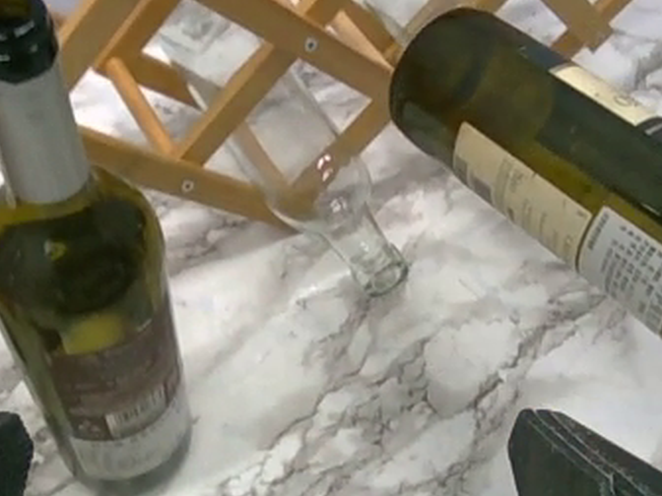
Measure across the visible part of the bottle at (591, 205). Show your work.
True size: about 7.0 cm
Opposite edges: (559, 257), (649, 113)
Size in pixels = sqrt((649 - 559)^2 + (257 - 113)^2) = 170 px
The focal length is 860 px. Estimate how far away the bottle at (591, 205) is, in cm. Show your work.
Distance from the camera = focal length * true size / size in pixels = 860 * 7.0 / 170 = 35.4 cm
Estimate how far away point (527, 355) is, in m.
0.532
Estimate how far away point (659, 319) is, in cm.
34.5
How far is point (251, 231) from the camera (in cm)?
57.7
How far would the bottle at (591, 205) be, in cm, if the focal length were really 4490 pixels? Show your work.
Distance from the camera = focal length * true size / size in pixels = 4490 * 7.0 / 170 = 184.9 cm
